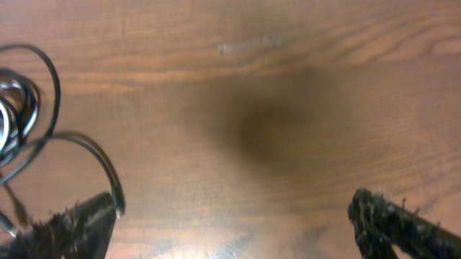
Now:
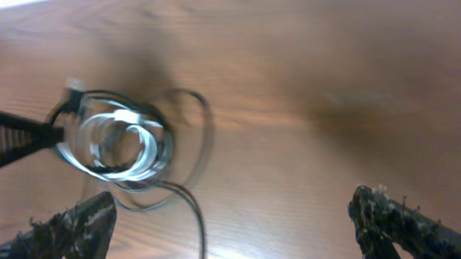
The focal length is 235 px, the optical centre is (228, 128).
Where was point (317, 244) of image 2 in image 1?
[219, 190]
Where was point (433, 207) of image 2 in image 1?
[316, 128]
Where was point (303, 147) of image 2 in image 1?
[194, 95]
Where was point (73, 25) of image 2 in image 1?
out of view
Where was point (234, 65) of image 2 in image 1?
[108, 18]
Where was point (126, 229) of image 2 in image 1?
out of view
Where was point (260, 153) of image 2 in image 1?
[148, 109]
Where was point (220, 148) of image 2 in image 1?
[100, 112]
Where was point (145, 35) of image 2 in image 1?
out of view
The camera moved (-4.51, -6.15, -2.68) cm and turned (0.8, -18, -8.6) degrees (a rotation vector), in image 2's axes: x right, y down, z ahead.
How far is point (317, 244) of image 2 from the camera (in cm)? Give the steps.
Match in image 1: (219, 190)
Lens distortion: small
With the camera's turn undone = (219, 190) rotated by (-0.8, 18, 8.6) degrees = (284, 199)
Parallax in y = 199 - 244 = -45 px
Pixels from centre = 199 - 128 = 71 px
Depth = (focal length * move down - pixels from centre * move ahead) / parallax = (235 * (-6.15) - 71 * (-2.68)) / (-45) = (-1445.25 - (-190.28)) / (-45) = -1254.97 / (-45) = 27.9 cm
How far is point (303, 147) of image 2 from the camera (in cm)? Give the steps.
Match in image 1: (194, 95)
Lens distortion: small
With the camera's turn undone = (194, 95) rotated by (-0.8, 18, 8.6) degrees = (273, 99)
Parallax in y = 99 - 147 = -48 px
Pixels from centre = 99 - 128 = -29 px
Depth = (focal length * move down - pixels from centre * move ahead) / parallax = (235 * (-6.15) - (-29) * (-2.68)) / (-48) = (-1445.25 - 77.72) / (-48) = -1522.97 / (-48) = 31.7 cm
